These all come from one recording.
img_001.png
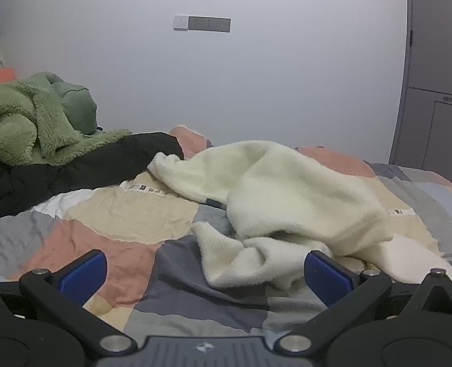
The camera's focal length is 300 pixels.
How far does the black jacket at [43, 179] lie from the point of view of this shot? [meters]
0.55
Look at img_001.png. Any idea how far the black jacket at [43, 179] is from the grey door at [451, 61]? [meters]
1.92
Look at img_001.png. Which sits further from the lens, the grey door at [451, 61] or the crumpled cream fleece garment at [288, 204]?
grey door
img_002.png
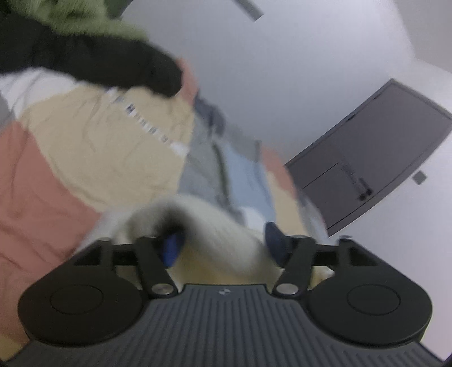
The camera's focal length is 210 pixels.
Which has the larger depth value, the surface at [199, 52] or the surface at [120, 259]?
surface at [199, 52]
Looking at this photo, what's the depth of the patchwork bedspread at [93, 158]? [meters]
0.21
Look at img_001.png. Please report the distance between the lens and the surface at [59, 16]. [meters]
1.62
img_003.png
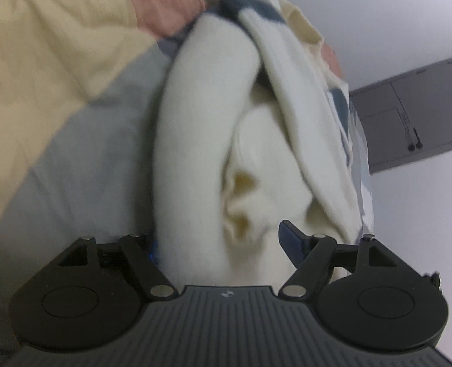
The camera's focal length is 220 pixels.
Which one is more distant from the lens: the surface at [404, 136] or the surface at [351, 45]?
surface at [351, 45]
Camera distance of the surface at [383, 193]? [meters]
1.16
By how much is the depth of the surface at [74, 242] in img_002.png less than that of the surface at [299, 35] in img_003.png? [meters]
0.31
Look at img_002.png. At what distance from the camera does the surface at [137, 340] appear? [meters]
0.04
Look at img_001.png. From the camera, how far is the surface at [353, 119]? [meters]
1.91
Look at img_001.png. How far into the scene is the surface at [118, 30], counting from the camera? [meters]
1.69
